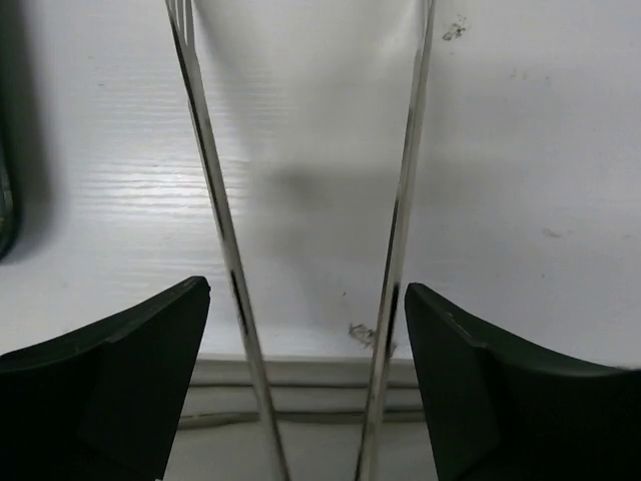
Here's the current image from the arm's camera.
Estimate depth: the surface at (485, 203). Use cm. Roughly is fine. Close to 21 centimeters.
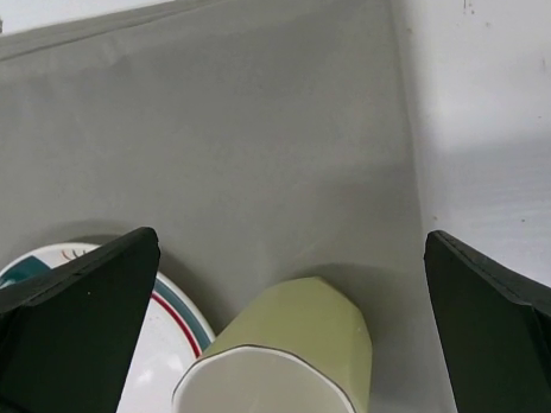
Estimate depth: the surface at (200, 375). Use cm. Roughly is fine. Close to 20 centimeters.
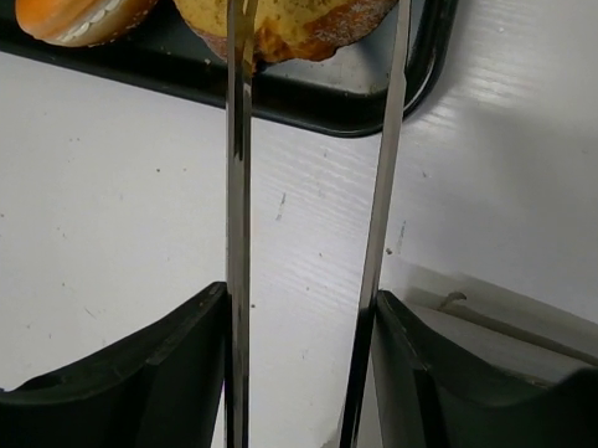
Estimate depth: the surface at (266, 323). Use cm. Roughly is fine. Close to 28 centimeters.
